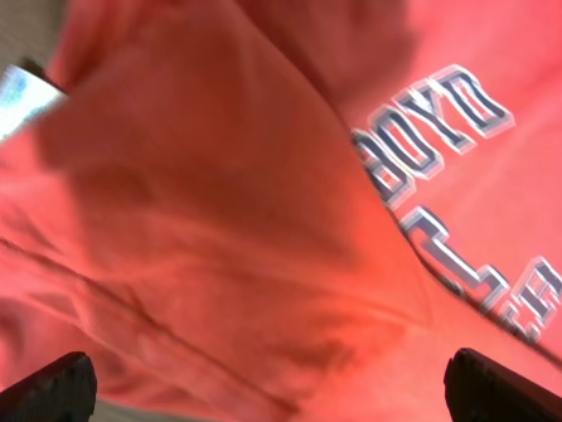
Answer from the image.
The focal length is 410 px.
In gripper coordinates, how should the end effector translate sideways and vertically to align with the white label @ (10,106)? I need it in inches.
3.7 inches to the left, 1.8 inches up
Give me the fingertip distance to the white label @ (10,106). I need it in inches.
5.2 inches
